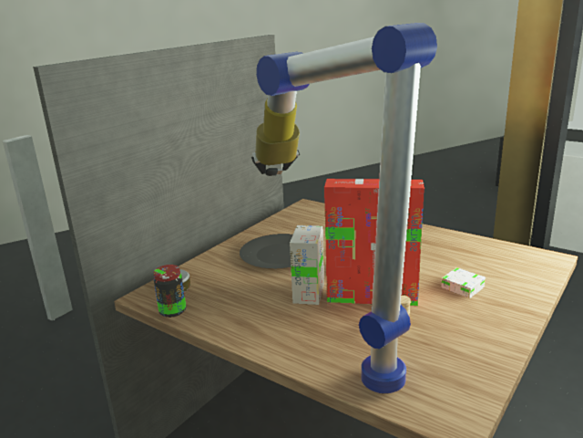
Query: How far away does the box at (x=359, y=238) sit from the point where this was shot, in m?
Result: Approx. 1.24m
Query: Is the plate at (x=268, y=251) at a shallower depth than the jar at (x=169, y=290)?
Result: No
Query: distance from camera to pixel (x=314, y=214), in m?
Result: Approx. 1.84m
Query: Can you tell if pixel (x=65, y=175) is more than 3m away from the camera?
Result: No
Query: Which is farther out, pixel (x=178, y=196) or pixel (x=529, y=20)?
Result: Pixel (x=529, y=20)
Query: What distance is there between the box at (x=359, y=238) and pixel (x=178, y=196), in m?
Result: Approx. 0.63m
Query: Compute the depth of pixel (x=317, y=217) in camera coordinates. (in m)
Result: Approx. 1.82m
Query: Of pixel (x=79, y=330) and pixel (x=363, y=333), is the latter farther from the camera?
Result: No
